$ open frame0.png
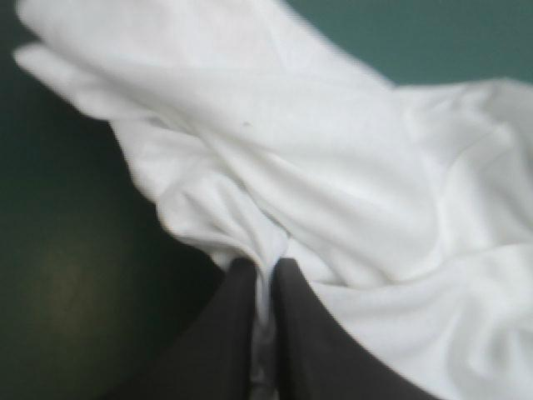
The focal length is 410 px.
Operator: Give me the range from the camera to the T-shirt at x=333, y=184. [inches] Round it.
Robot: 6 inches
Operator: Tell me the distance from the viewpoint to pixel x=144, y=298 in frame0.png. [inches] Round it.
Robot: 6 inches
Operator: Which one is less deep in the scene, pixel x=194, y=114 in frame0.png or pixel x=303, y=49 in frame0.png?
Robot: pixel x=194, y=114 in frame0.png
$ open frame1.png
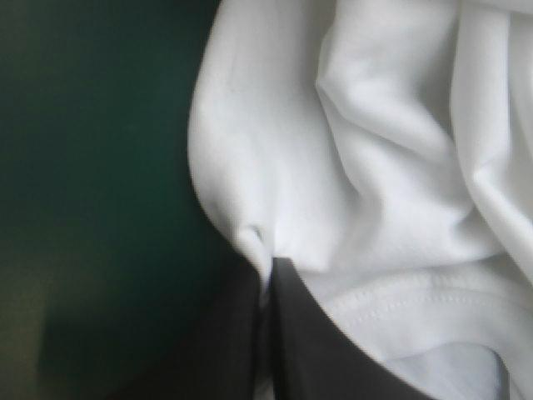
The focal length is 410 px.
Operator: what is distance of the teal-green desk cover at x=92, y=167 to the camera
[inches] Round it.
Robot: 5 inches
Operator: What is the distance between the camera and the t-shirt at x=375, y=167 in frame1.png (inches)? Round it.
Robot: 5 inches
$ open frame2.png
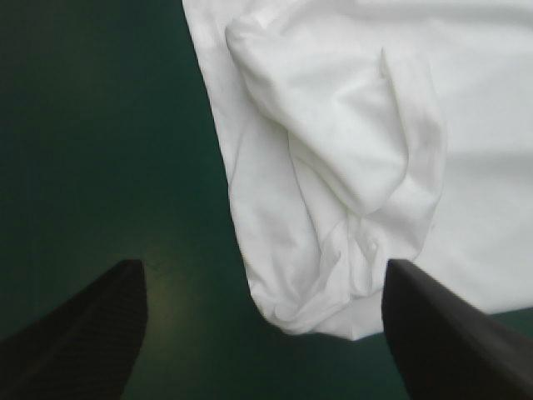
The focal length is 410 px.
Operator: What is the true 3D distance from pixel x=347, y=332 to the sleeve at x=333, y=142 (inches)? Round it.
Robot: 5 inches
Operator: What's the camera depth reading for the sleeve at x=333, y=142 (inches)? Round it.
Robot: 11 inches
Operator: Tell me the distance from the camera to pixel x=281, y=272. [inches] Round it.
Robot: 12 inches
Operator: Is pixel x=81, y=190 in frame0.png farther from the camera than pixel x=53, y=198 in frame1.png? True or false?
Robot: true
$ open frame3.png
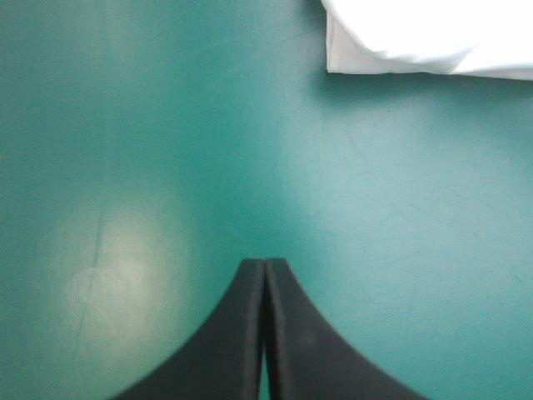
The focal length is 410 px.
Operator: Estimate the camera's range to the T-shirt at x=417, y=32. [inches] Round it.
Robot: 11 inches
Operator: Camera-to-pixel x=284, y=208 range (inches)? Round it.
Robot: 13 inches
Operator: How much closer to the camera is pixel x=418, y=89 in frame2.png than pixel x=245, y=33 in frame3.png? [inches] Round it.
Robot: 3 inches
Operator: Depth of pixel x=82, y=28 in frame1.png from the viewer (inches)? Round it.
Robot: 5 inches
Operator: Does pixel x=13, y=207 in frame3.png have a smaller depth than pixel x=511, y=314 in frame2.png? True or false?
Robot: false
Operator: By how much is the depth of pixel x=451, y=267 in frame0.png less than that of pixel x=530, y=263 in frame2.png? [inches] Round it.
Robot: 5 inches
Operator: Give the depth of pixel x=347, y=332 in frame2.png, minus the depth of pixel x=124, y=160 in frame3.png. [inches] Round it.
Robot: -2 inches
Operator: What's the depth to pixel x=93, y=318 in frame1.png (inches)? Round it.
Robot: 5 inches
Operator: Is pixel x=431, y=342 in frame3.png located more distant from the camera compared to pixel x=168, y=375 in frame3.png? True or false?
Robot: true
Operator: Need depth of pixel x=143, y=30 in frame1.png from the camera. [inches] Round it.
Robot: 5 inches
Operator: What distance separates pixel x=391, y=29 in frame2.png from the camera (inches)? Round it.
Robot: 12 inches
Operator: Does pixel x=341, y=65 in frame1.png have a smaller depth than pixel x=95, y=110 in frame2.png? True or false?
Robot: true
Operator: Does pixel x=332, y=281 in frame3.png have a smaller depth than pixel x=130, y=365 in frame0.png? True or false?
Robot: false
